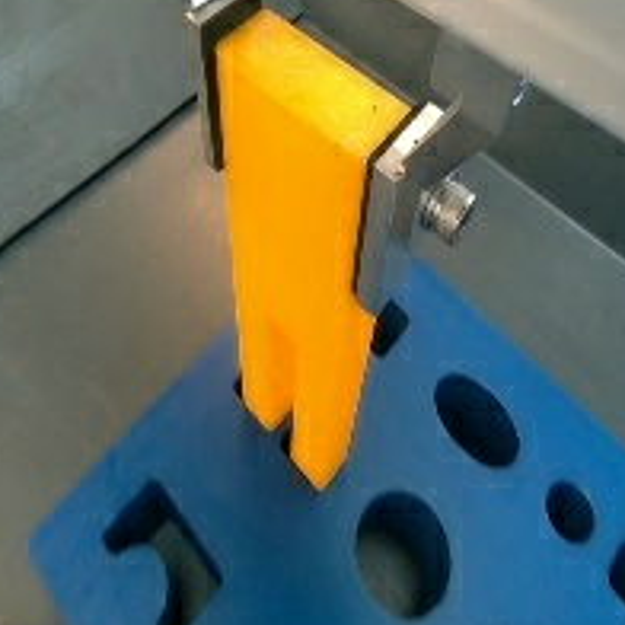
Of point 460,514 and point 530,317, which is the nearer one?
point 460,514

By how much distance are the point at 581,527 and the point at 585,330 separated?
0.443 ft

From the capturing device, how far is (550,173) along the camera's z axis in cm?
39.1

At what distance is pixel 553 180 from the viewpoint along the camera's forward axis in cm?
39.1

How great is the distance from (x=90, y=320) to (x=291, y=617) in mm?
195

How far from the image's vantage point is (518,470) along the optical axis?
247 millimetres

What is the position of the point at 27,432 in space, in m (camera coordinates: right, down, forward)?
(-0.167, 0.053, 0.279)

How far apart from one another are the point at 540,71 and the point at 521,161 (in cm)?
35.6

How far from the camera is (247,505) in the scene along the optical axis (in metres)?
0.227

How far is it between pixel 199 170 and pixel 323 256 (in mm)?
272

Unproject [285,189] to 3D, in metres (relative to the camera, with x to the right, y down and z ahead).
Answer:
(-0.007, -0.024, 0.130)

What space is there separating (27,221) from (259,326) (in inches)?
9.59

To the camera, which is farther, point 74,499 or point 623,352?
point 623,352

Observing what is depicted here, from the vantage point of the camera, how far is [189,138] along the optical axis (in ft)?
1.290

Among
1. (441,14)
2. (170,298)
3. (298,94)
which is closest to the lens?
(441,14)

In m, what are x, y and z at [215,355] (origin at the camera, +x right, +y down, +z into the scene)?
(-0.051, 0.017, 0.259)

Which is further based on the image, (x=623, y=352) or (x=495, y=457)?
(x=623, y=352)

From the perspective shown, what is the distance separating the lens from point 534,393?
0.266 m

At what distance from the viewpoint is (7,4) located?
1.078 feet

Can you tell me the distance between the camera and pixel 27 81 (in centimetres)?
33.5

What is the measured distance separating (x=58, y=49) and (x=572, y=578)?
1.306 feet

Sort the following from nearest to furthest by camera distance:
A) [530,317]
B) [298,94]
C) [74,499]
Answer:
1. [298,94]
2. [74,499]
3. [530,317]

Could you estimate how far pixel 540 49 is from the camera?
0.074 m
